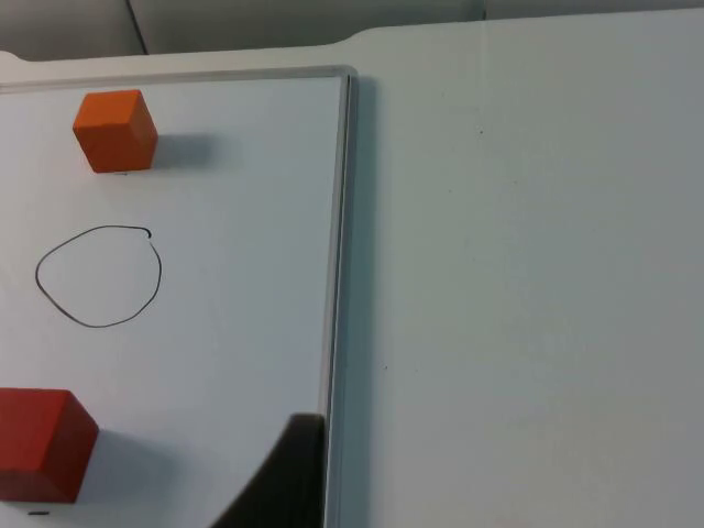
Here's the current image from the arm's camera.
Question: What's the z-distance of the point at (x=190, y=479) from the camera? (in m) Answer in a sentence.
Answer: The distance between the lens and the point at (x=190, y=479) is 0.402 m.

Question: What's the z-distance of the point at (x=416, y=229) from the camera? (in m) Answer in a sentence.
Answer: The distance between the lens and the point at (x=416, y=229) is 0.525 m.

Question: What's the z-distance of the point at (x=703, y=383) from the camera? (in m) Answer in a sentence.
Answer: The distance between the lens and the point at (x=703, y=383) is 0.416 m.

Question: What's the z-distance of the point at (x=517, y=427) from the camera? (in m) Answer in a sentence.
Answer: The distance between the lens and the point at (x=517, y=427) is 0.409 m.

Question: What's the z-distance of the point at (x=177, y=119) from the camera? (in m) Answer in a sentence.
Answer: The distance between the lens and the point at (x=177, y=119) is 0.633 m.

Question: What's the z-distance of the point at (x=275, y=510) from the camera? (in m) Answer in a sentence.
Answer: The distance between the lens and the point at (x=275, y=510) is 0.084 m.

